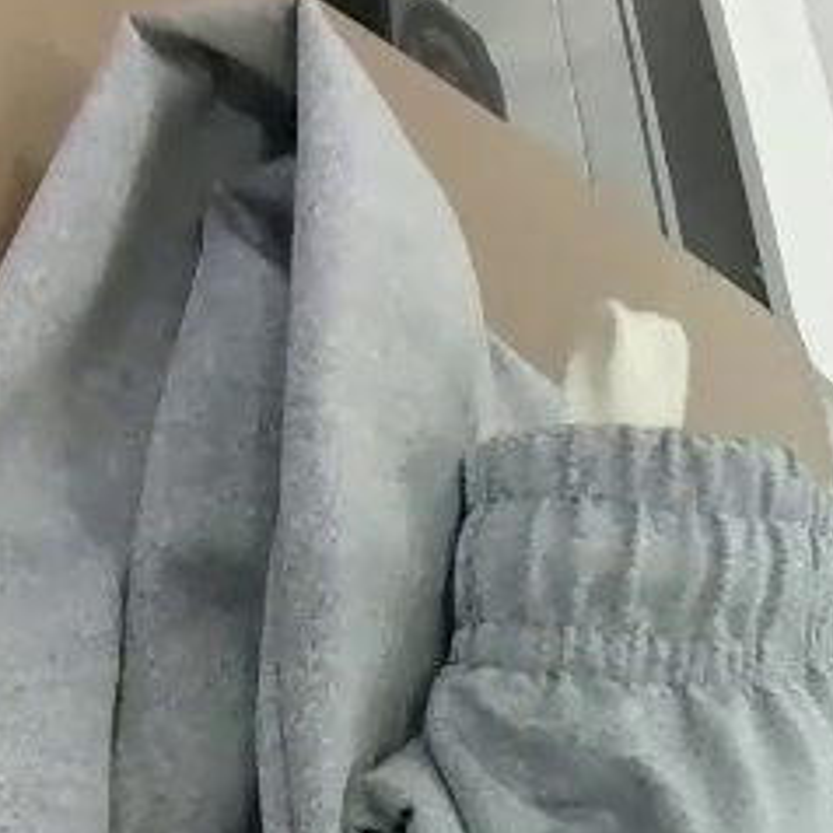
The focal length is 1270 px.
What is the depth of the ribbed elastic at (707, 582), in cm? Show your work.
Physical size ≈ 3.0 cm
Opposite edges: (701, 675), (717, 441)
Size in pixels = √((717 − 701)² + (675 − 441)²) = 235 px
Distance from the camera = focal length × physical size / size in pixels = 1270 × 3.0 / 235 = 16.2 cm
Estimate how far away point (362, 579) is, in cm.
16.2
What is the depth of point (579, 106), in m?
1.871
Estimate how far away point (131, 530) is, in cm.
19.0
